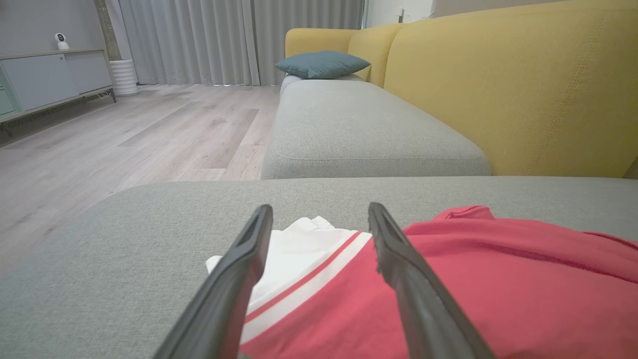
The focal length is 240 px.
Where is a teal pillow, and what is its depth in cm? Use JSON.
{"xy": [324, 64], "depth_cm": 149.6}
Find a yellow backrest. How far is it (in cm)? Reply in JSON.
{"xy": [519, 73], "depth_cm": 55.0}
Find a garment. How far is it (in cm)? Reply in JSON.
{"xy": [539, 278], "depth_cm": 16.5}
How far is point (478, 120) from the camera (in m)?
0.680
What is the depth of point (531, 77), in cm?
52.0
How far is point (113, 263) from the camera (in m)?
0.228
